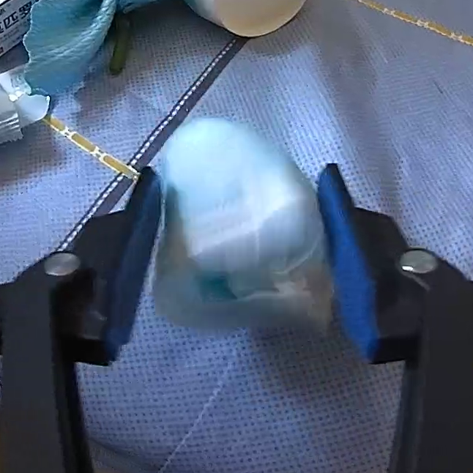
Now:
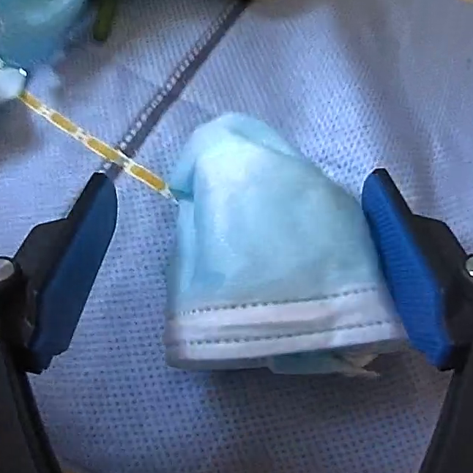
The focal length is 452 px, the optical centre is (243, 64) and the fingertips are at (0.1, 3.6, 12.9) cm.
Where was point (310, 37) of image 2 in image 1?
[296, 71]
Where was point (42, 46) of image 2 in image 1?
[65, 76]
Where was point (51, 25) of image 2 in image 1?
[74, 58]
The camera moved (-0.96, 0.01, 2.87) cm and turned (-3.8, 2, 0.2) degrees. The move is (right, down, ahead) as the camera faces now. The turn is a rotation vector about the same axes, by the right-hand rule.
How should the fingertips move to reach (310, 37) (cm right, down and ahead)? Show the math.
Same point in image 1: (296, 71)
Lens distortion: small
With the camera's turn undone = (296, 71) rotated by (3.8, -2, -0.2) degrees = (280, 41)
Shift in x = 280 - 310 = -30 px
Pixels from centre = 280 - 243 = 37 px
Depth = (focal length · move right - pixels from centre · move ahead) / shift = (452 · (-0.96) - 37 · 2.87) / (-30) = (-433.92 - 106.19) / (-30) = -540.11 / (-30) = 18.0 cm
Right of the camera = (x - centre x) · depth / focal length = (310 - 243) · 18.0 / 452 = 2.7 cm
Down from the camera = (y - centre y) · depth / focal length = (37 - 64) · 18.0 / 452 = -1.1 cm
From the fingertips = (right, down, depth) - fingertips = (2.7, -1.1, 18.0) - (0.1, 3.6, 12.9) = (2.6, -4.7, 5.1) cm
Would closing now pinch that exact spot? no
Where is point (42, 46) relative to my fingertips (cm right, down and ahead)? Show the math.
Same point in image 1: (65, 76)
Lens distortion: too large to triangulate
Depth by eye ≈ 16.5 cm
Right of the camera ≈ -7.9 cm
Down from the camera ≈ -0.7 cm
From the fingertips = (right, down, depth) - fingertips = (-7.9, -0.7, 16.5) - (0.1, 3.6, 12.9) = (-8.0, -4.3, 3.6) cm
Would closing now pinch that exact spot? no
